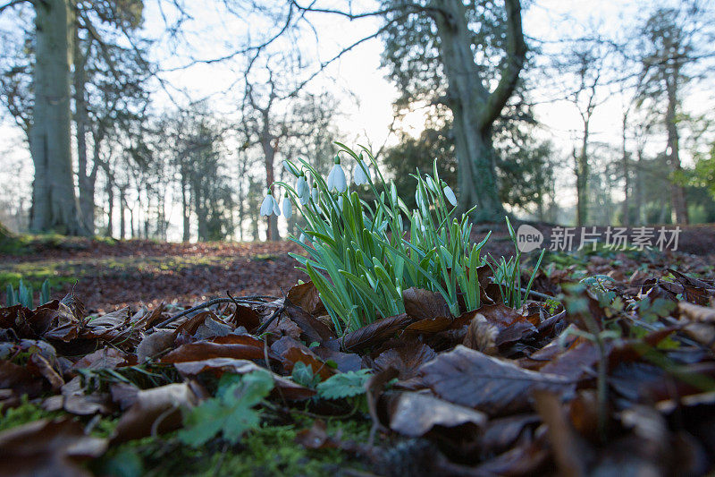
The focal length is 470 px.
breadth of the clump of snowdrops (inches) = 7.7
